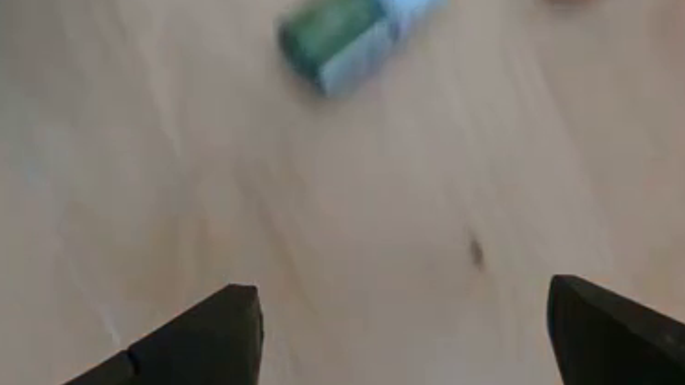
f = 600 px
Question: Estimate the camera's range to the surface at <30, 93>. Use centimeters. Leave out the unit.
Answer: 14.2

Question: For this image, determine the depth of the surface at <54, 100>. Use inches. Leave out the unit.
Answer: 5.6

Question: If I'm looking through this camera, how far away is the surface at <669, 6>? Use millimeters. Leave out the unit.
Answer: 154

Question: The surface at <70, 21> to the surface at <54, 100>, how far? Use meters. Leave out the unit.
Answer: 0.019

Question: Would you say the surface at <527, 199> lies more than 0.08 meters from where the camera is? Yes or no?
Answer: yes

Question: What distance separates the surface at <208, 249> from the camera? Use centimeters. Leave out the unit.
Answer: 14.5

